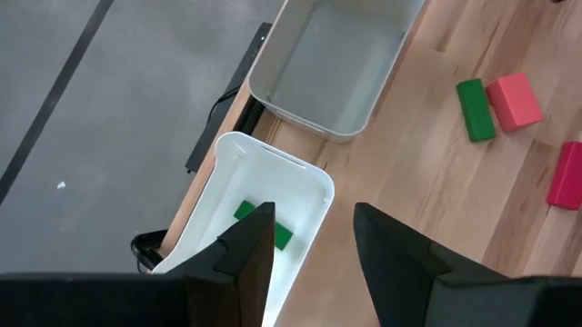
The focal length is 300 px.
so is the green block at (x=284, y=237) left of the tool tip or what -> yes
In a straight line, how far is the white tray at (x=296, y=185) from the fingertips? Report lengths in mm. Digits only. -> 264
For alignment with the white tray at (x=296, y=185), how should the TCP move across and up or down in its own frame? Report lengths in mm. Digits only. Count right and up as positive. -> -7, -96
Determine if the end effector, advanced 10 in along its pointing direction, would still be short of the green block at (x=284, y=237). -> no
